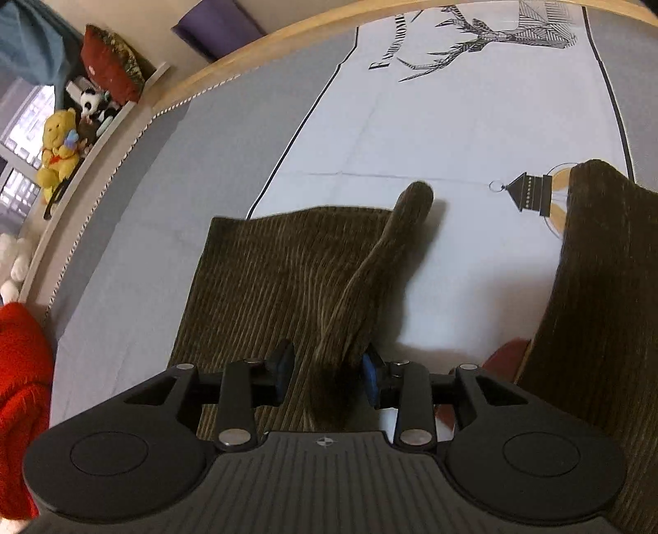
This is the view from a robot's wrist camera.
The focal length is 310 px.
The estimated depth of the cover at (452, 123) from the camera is 0.221 m.
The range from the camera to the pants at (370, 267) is 0.155 m.
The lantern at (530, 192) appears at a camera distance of 0.165 m.
